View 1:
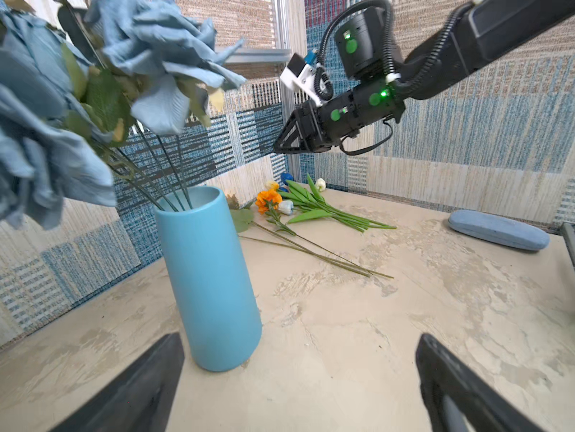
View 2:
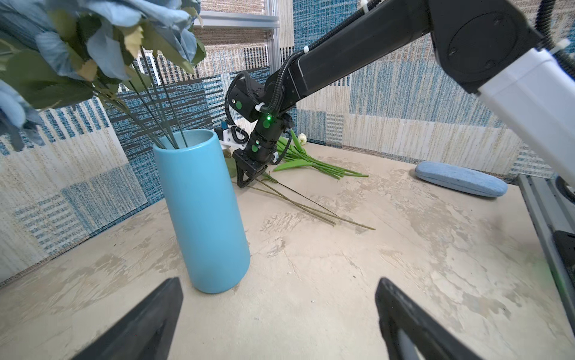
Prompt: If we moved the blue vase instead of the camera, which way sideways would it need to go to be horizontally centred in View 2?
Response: Right.

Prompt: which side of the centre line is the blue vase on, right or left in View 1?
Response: Left.

